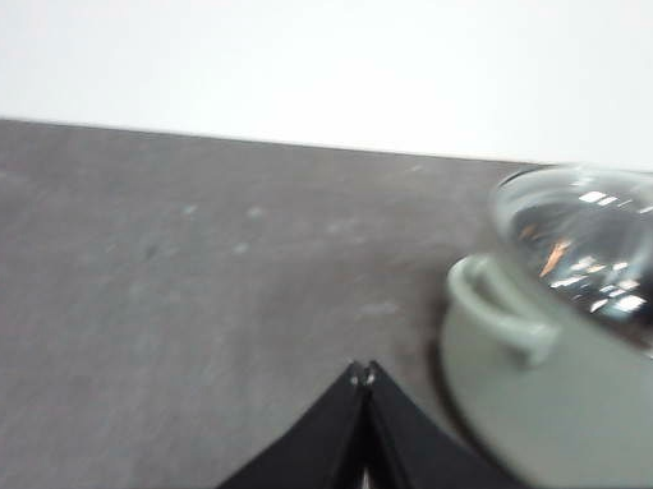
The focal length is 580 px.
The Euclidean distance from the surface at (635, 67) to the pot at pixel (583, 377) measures 70 cm.
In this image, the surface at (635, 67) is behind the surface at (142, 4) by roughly 15 cm.
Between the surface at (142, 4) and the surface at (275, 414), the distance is 51 cm.
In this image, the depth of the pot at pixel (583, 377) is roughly 28 cm.
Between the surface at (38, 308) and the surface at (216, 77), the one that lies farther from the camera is the surface at (216, 77).
